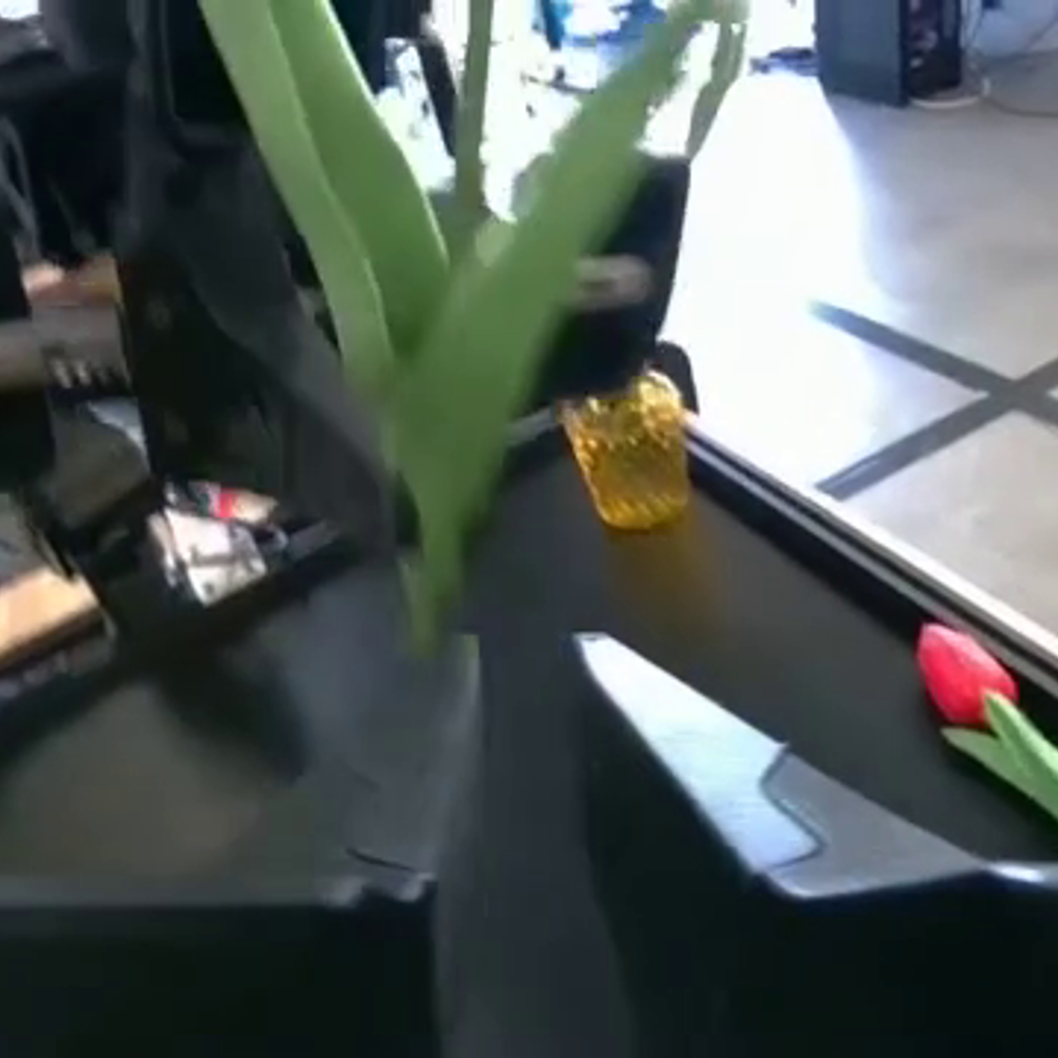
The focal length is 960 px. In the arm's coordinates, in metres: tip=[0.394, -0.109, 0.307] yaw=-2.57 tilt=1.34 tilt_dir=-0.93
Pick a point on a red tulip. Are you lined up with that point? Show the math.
Red tulip: pixel (962, 677)
Going straight down, the gripper lands: below the picture
Error right in the picture ≈ 0.140 m
Error up in the picture ≈ 0.231 m
Picture right, in the arm's axes = (cos(yaw), sin(yaw)) = (cos(-2.57), sin(-2.57)) = (-0.841, -0.541)
Picture up, in the arm's axes = (-sin(yaw), cos(yaw)) = (0.541, -0.841)
Move = error right × picture right + error up × picture up = 0.140 × (-0.841, -0.541) + 0.231 × (0.541, -0.841) = (0.007, -0.270) m
Goal = tip + move = (0.394, -0.109) + (0.007, -0.270) = (0.401, -0.379) m
Length of the move = √(0.007² + (-0.270)²) = 0.270 m
Lined up (within 0.02 m)? 0.270 ≥ 0.02, so no
